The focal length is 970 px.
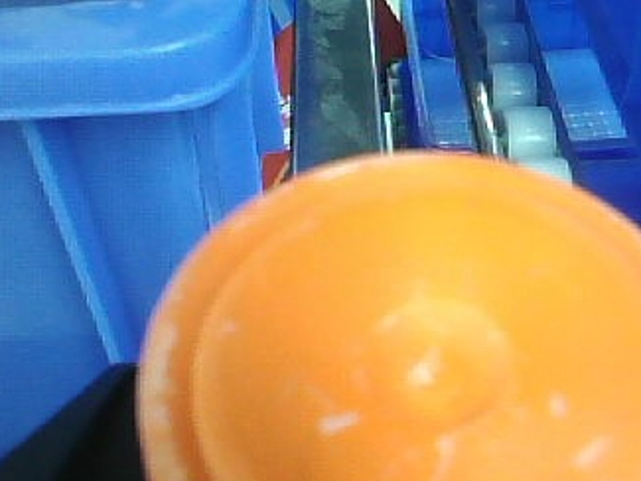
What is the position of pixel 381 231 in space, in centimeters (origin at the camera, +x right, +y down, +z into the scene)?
(0.5, -0.1, 8.5)

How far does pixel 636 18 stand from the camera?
38.7cm

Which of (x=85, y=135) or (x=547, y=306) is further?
(x=85, y=135)

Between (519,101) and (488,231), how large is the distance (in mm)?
359

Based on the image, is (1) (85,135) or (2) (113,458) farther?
(1) (85,135)

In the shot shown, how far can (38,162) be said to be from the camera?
0.205 meters

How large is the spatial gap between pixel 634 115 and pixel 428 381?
0.346 metres

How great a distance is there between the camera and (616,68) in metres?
0.420

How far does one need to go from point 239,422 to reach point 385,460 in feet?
0.038

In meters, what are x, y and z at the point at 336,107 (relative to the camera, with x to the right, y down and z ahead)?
(0.006, -0.055, 0.396)

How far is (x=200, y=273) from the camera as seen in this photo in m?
0.086

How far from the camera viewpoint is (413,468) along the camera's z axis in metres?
0.074

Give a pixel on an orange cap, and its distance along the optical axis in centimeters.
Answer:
[436, 395], 7.7 centimeters

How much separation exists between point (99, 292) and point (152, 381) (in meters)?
0.160

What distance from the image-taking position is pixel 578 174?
1.293ft

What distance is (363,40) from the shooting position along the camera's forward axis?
43.0 cm

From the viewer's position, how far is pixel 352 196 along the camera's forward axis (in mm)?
88

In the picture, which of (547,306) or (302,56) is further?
(302,56)
